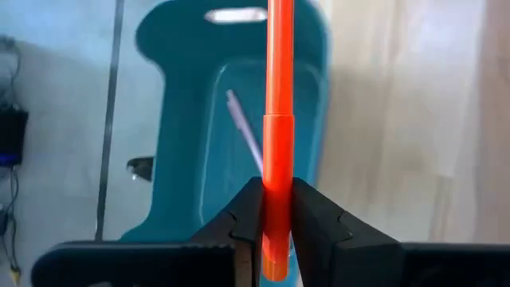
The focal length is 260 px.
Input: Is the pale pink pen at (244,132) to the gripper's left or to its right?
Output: left
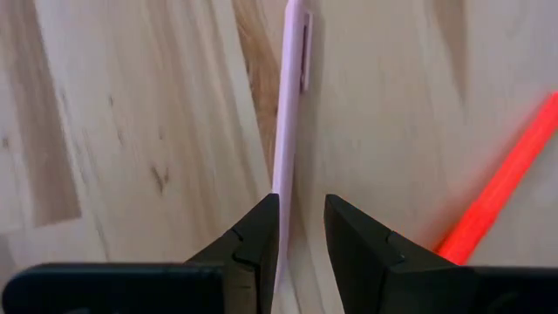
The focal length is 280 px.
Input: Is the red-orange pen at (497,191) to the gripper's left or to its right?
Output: right
